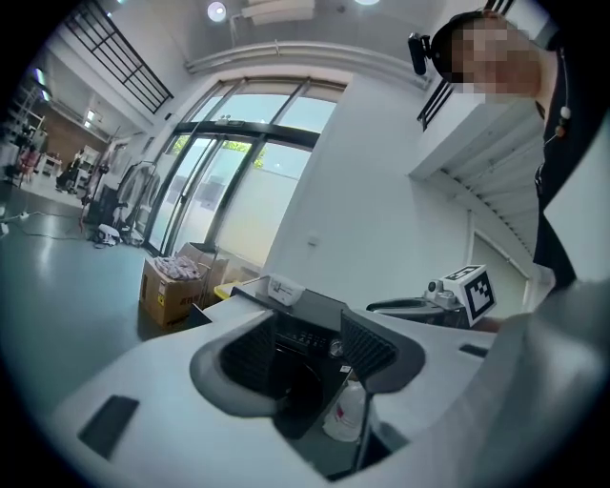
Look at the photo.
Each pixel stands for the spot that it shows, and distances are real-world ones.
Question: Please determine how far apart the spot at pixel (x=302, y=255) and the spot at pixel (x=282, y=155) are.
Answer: Around 1.53 m.

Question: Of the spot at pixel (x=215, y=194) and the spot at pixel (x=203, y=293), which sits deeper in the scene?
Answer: The spot at pixel (x=215, y=194).

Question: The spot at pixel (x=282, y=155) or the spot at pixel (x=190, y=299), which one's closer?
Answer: The spot at pixel (x=190, y=299).

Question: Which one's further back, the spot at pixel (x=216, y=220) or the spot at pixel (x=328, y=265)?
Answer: The spot at pixel (x=216, y=220).

